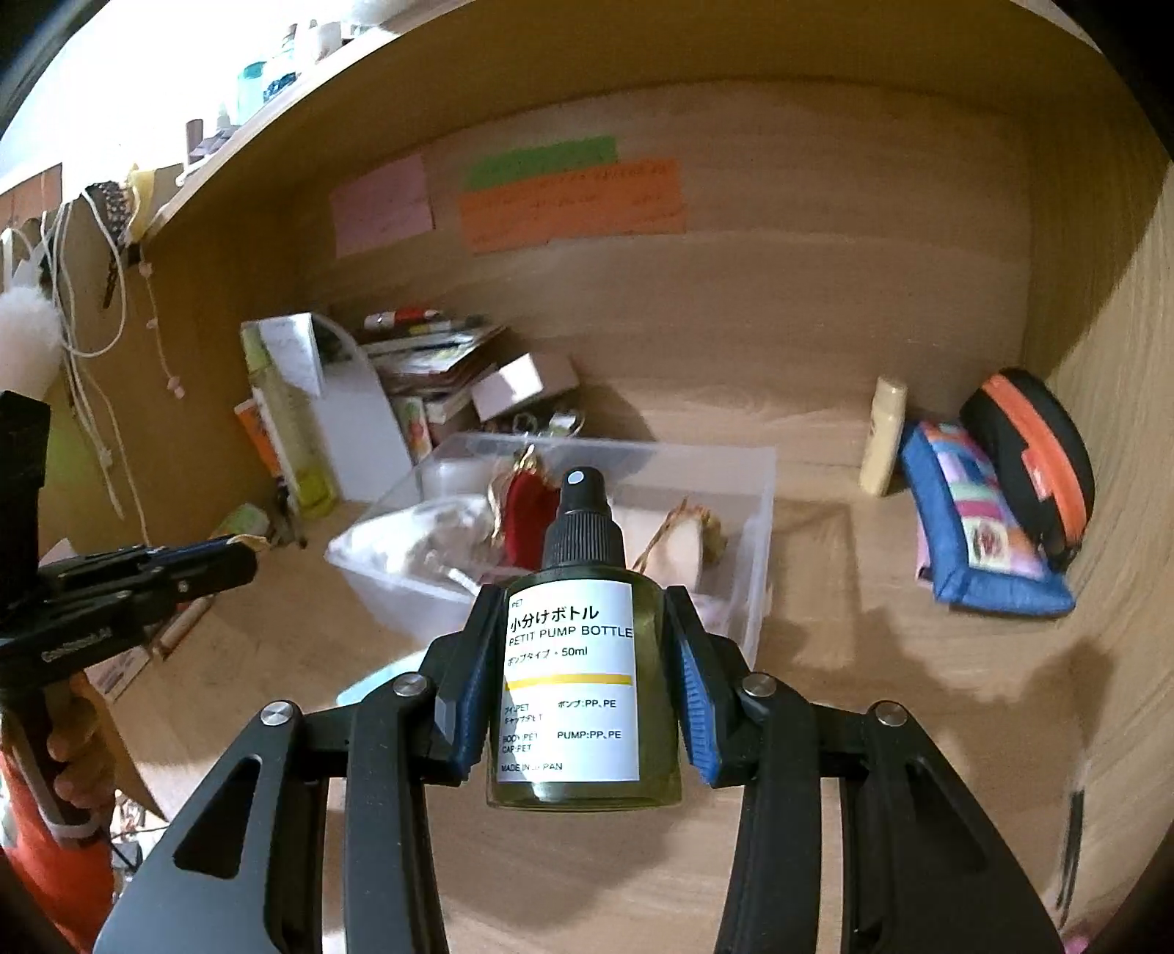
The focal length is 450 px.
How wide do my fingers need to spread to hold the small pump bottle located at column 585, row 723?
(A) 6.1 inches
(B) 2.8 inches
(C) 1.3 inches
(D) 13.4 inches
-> (C) 1.3 inches
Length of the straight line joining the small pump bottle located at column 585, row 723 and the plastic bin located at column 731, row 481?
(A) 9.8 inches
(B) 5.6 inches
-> (A) 9.8 inches
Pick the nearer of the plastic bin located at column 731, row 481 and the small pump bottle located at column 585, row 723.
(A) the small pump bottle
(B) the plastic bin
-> (A) the small pump bottle
